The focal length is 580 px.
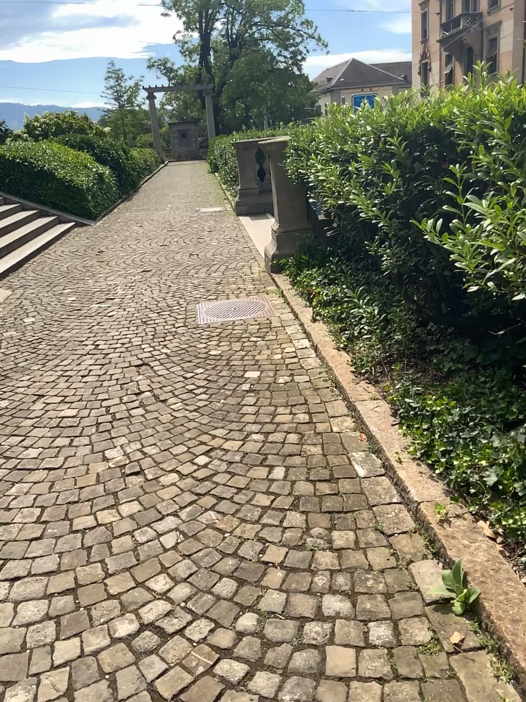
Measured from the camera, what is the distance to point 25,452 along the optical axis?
301 cm

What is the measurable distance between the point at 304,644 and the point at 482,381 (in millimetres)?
1614

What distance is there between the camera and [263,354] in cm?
411

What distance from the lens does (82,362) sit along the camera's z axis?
4262mm

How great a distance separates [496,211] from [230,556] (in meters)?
1.49

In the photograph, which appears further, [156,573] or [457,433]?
[457,433]

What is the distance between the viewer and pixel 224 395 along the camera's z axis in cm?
347

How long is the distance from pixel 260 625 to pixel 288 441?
1164 millimetres

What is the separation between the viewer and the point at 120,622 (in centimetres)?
185

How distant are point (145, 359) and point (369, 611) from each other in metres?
2.75

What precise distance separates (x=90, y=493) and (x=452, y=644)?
1.59 m

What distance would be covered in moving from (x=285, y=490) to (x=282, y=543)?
1.12ft

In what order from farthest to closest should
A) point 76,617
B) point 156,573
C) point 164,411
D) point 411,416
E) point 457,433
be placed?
point 164,411 > point 411,416 > point 457,433 > point 156,573 > point 76,617

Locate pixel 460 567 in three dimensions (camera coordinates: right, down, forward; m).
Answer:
(0.64, 0.72, 1.87)

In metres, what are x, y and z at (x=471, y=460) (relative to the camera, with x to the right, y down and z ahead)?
(0.82, 0.46, 2.28)

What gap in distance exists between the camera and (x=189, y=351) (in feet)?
14.1

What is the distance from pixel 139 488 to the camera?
2580 millimetres

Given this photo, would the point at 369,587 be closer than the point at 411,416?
Yes

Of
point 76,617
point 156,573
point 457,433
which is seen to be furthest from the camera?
point 457,433

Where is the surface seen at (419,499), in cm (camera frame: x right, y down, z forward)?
(60, 60, 224)

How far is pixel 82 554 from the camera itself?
2.18 metres

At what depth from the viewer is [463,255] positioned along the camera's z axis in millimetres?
2180
